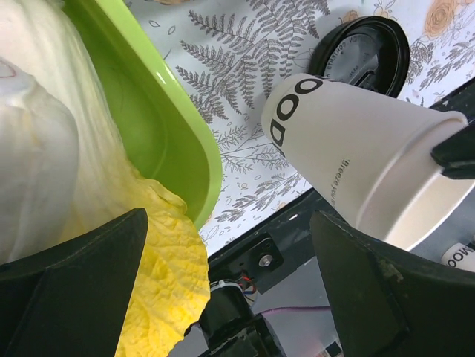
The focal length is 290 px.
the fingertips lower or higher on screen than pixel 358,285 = higher
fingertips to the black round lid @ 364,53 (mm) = 207
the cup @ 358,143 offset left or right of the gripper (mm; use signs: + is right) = 68
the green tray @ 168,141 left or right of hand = left
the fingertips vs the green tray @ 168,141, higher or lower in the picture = lower
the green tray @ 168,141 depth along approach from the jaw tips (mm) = 81
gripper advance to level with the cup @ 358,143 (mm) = 32
